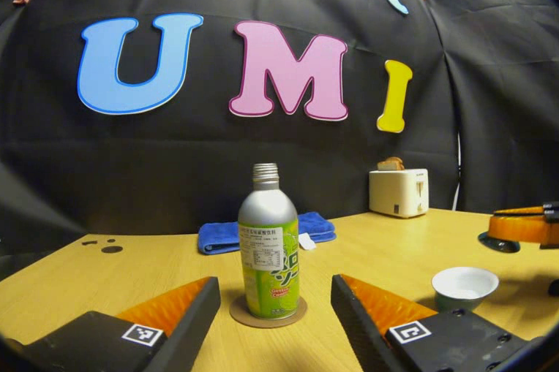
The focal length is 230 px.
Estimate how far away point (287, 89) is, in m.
0.607
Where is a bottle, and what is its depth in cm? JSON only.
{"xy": [268, 224], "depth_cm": 21.7}
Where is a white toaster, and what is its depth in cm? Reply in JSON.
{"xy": [399, 188], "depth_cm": 67.3}
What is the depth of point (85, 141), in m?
0.470
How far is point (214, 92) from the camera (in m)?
0.554
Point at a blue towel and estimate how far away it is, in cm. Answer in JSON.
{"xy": [216, 232], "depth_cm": 54.8}
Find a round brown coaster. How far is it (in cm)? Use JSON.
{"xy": [239, 312], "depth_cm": 24.1}
